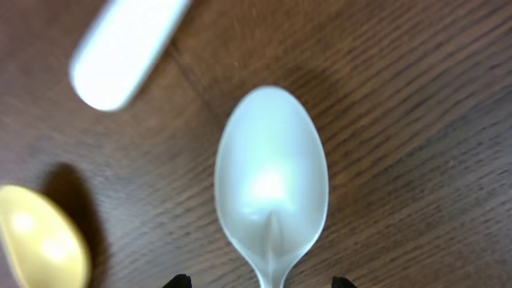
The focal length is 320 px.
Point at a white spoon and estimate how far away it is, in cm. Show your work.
Location: (270, 181)
Edge pixels: (219, 219), (324, 219)
Size in pixels = 324 − 219 = 105 px
True size ≈ 3.8 cm
Distance = focal length × true size / size in pixels = 320 × 3.8 / 105 = 11.6 cm
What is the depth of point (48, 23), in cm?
11.3
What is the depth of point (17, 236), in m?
0.120
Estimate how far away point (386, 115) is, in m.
0.106
